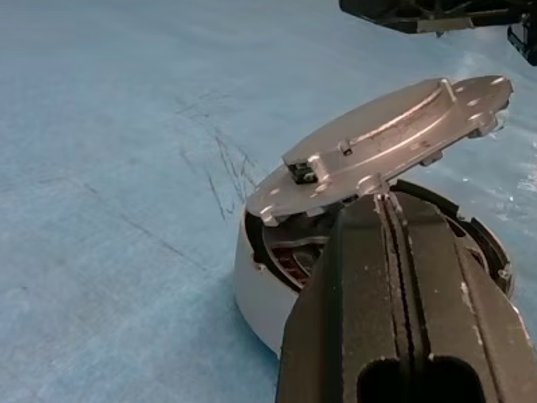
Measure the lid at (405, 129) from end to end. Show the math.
Physical size ≈ 8.2 cm
Edge pixels: (251, 211), (504, 77)
Size in the image = sqrt((504 - 251)^2 + (211 - 77)^2) = 286 px
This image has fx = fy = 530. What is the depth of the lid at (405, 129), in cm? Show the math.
Depth = focal length * physical size / size in the image = 530 * 8.2 / 286 = 15.2 cm
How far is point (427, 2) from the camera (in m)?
0.185
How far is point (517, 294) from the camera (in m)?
0.229
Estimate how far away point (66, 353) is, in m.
0.155
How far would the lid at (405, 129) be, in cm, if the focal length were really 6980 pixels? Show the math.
Depth = focal length * physical size / size in the image = 6980 * 8.2 / 286 = 200.1 cm
